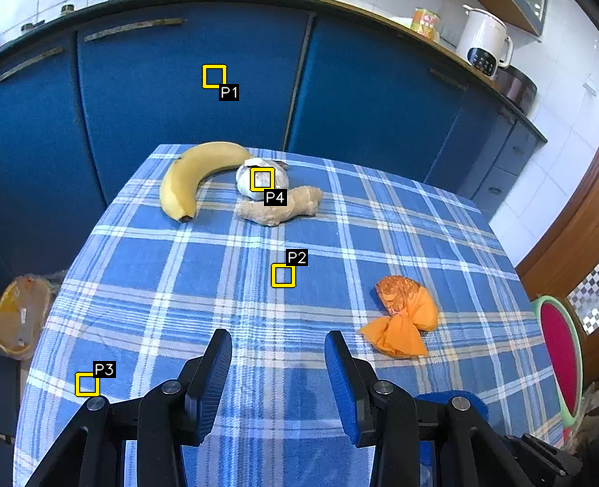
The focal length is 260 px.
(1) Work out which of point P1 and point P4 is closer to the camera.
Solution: Point P4, by the look of it.
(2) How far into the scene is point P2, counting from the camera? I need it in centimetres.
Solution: 21.5 centimeters or so.
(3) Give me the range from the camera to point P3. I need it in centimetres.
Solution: It's about 11.4 centimeters away.
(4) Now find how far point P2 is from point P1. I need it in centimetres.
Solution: About 35.8 centimeters, straight-line.
